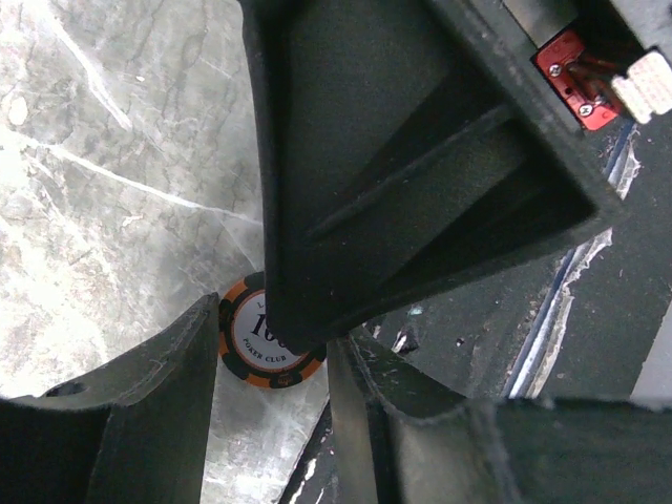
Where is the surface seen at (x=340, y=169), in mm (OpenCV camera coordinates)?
(1, -16, 89)

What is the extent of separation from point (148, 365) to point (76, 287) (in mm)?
71

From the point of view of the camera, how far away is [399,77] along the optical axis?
0.079 metres

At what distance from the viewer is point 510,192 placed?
81 millimetres

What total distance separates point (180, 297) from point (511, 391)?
0.435 ft

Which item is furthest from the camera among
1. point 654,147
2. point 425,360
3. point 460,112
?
point 654,147

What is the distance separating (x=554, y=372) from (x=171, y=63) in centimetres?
18.3

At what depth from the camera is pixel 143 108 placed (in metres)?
0.142

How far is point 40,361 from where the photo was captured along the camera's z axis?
5.29 inches

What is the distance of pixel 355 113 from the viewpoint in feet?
0.275

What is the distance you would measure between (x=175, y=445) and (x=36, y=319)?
8.3cm

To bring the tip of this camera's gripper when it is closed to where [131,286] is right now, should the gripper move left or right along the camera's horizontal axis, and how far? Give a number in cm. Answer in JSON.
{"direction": "left", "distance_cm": 4.7}

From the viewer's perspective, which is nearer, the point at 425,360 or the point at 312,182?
the point at 312,182

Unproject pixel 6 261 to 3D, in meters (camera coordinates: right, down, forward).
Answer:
(-0.102, 0.003, 0.131)

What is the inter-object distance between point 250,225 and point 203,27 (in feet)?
0.220

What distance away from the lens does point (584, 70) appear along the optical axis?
81 millimetres

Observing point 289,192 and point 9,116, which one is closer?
point 289,192

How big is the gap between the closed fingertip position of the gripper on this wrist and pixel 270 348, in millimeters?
15

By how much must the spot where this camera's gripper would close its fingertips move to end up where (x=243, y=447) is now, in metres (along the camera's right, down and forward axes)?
(-0.012, 0.050, 0.007)

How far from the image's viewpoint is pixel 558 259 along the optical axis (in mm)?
190

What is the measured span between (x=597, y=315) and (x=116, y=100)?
7.82 inches

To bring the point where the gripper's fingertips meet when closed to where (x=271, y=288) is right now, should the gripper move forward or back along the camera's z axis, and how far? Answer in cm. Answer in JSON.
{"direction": "back", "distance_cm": 4.2}

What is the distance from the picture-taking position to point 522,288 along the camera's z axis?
18.6 centimetres

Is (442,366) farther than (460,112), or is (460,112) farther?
(442,366)

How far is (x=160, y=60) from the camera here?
14.3cm

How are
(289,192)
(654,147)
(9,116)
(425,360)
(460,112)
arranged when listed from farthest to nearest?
(654,147) → (425,360) → (9,116) → (289,192) → (460,112)

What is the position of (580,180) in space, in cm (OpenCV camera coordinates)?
(3.5, -1.0, 6.8)
